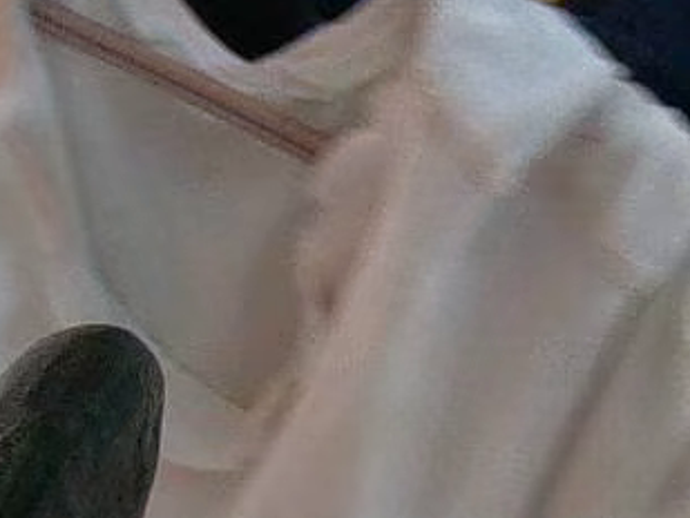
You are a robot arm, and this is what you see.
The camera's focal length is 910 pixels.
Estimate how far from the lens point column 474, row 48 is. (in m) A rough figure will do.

0.22

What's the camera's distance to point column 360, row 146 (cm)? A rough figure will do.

26

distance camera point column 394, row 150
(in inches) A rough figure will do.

10

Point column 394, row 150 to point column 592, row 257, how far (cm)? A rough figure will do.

6

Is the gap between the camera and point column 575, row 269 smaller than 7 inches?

no

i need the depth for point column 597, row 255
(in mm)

244

